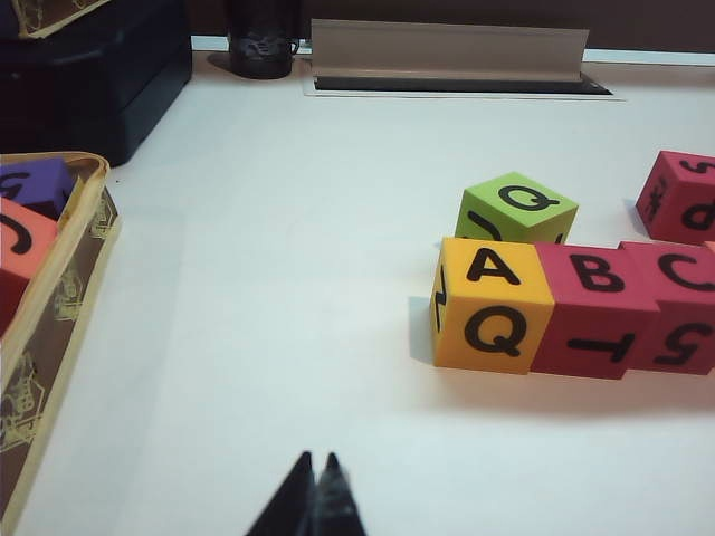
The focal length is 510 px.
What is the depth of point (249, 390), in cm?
25.1
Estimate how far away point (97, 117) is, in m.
0.382
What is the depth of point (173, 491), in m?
0.209
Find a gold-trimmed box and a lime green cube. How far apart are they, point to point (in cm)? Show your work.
Gold-trimmed box: at (55, 290), depth ~ 24.1 cm
Lime green cube: at (515, 208), depth ~ 30.8 cm
Offset across the image ~ 24.2 cm
Depth offset = 30.8 - 24.1 = 6.7 cm
Total distance = sqrt(offset across the image**2 + depth offset**2) = sqrt(24.2**2 + 6.7**2) = 25.1 cm
